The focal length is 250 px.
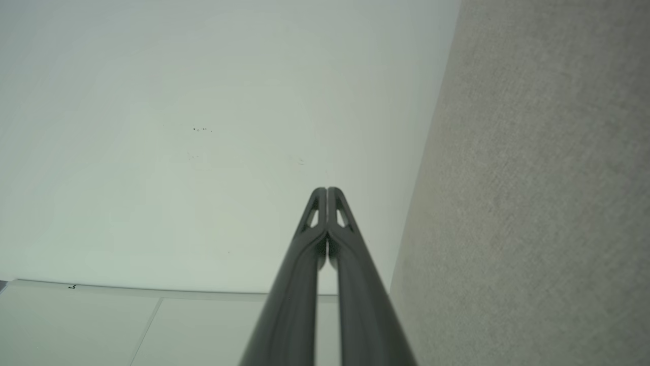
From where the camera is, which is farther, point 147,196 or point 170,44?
point 147,196

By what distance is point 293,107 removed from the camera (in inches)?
22.43

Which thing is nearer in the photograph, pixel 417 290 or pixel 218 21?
pixel 417 290

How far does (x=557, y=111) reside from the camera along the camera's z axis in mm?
144

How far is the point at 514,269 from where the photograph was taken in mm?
180

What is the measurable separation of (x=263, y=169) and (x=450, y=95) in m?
0.504

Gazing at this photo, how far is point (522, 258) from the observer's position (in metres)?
0.172

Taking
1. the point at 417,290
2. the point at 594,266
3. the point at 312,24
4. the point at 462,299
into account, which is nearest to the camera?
the point at 594,266

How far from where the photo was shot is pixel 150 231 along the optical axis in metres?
0.798

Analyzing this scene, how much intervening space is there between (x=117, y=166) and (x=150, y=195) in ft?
0.388

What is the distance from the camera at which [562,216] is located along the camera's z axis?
0.467 ft

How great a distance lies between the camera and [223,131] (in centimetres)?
61.7

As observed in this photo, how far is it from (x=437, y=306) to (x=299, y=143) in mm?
451

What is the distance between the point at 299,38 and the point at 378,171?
0.364 metres

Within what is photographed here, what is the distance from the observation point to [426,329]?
1.128ft

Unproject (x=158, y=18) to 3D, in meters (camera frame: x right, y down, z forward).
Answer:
(-0.325, -0.320, 0.473)

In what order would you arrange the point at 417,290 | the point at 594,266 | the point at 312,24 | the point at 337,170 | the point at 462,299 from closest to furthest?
the point at 594,266 → the point at 462,299 → the point at 417,290 → the point at 312,24 → the point at 337,170

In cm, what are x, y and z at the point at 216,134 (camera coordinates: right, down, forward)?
(-27.0, -11.6, 62.2)

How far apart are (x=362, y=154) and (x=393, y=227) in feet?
0.938

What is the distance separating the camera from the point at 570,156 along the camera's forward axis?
5.38 inches

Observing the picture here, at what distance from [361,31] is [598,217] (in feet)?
1.566

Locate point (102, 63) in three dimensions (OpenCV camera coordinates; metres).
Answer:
(-0.479, -0.254, 0.515)

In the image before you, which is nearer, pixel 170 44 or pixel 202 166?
pixel 170 44
